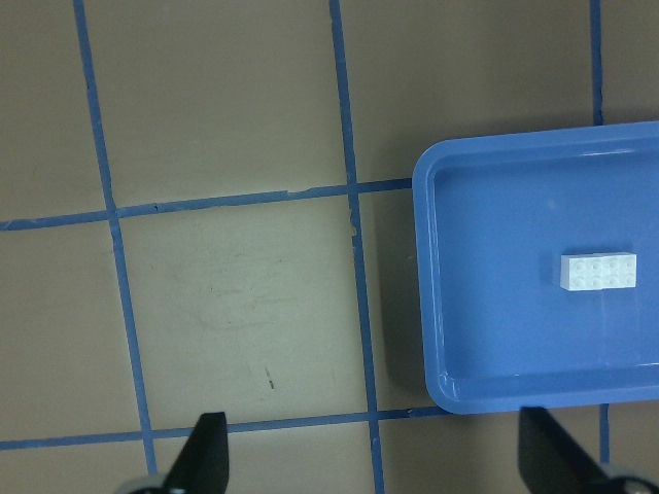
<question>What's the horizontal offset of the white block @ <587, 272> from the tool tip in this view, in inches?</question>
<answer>That's 9.1 in right.</answer>
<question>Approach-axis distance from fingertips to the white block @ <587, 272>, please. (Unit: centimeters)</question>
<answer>30.1 cm more.</answer>
